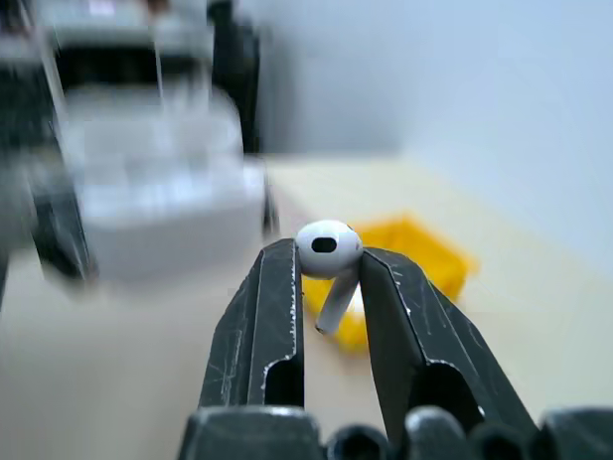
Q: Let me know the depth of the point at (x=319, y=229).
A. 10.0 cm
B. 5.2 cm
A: A. 10.0 cm
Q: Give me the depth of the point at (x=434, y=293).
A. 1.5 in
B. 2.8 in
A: B. 2.8 in
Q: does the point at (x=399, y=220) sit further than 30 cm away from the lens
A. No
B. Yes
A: B. Yes
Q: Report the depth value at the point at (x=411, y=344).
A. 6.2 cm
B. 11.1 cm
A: A. 6.2 cm
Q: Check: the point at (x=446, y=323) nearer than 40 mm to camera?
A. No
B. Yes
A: A. No
